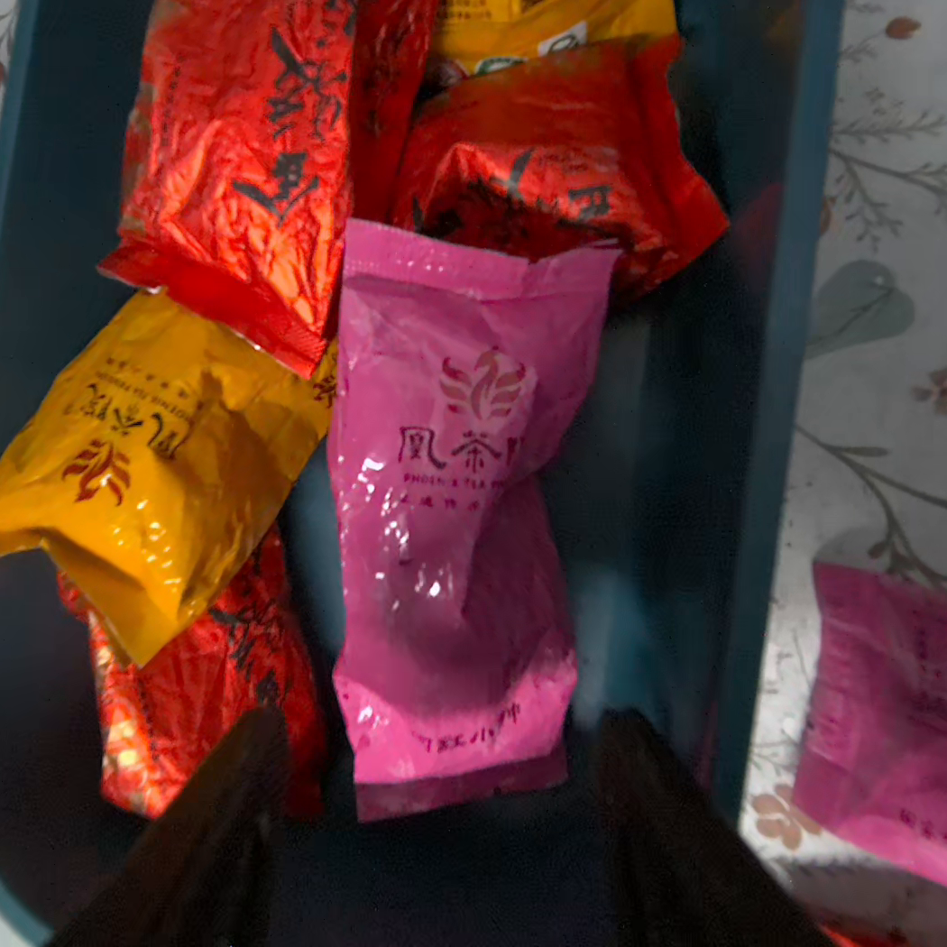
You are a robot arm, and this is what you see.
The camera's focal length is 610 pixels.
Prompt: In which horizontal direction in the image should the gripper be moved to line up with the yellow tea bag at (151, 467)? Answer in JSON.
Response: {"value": "left"}

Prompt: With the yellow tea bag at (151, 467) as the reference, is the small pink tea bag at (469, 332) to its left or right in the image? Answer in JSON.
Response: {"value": "right"}

